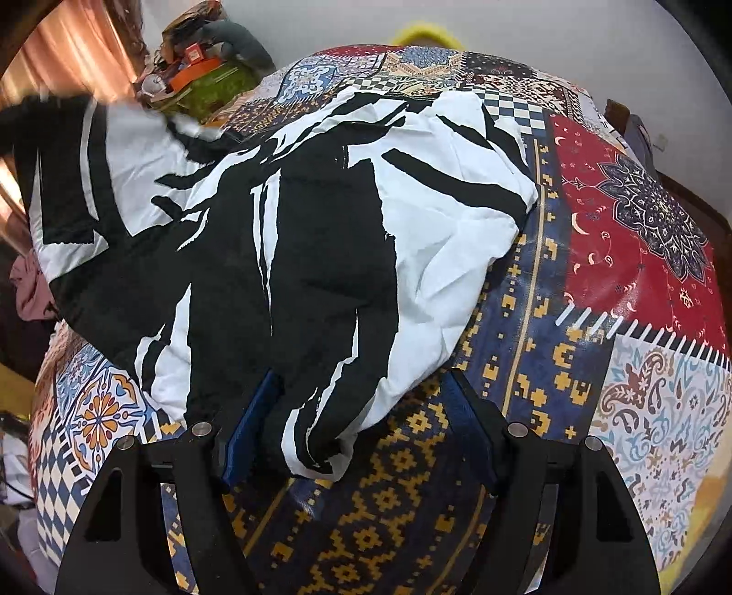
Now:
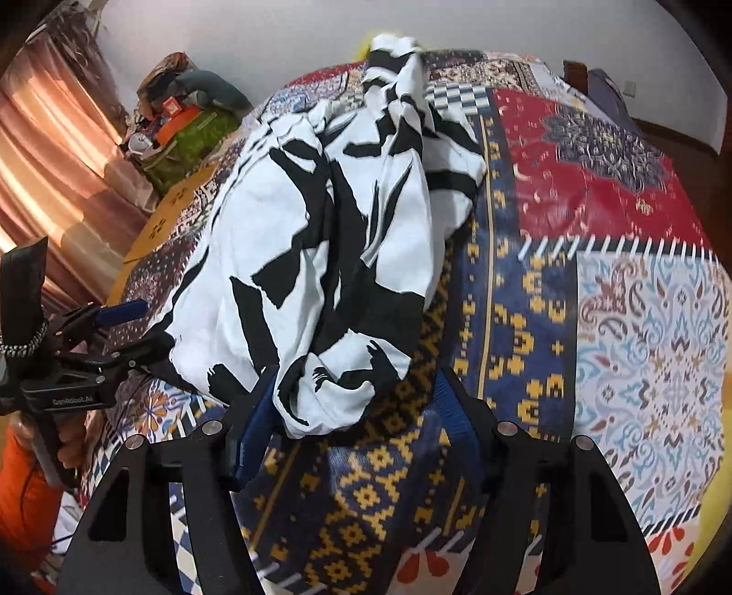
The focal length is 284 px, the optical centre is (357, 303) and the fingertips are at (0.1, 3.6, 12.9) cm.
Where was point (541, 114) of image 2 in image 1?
[599, 158]
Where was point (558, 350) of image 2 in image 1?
[570, 435]
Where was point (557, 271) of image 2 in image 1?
[591, 349]
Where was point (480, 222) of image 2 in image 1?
[523, 269]
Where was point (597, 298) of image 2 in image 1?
[621, 387]
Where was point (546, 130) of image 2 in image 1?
[604, 179]
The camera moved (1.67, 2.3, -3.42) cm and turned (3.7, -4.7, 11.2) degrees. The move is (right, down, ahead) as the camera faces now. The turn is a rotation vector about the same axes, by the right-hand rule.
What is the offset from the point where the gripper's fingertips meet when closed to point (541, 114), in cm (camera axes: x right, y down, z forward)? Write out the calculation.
Same point in image 1: (599, 158)
Lens distortion: too large to triangulate
Estimated depth ≈ 16.4 cm
Right of the camera ≈ 15.9 cm
Down from the camera ≈ -16.4 cm
From the fingertips = (right, down, depth) - fingertips = (15.9, -16.4, 16.4) - (0.1, 3.6, 12.9) = (15.8, -20.0, 3.5) cm
If I closed now, would that point be between the fingertips? no
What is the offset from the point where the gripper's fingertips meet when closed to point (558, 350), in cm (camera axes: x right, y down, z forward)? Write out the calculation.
Same point in image 1: (570, 435)
Lens distortion: too large to triangulate
Estimated depth ≈ 11.4 cm
Right of the camera ≈ 10.0 cm
Down from the camera ≈ 2.3 cm
From the fingertips = (right, down, depth) - fingertips = (10.0, 2.3, 11.4) - (0.1, 3.6, 12.9) = (9.9, -1.3, -1.5) cm
If I closed now, would that point be between the fingertips? no
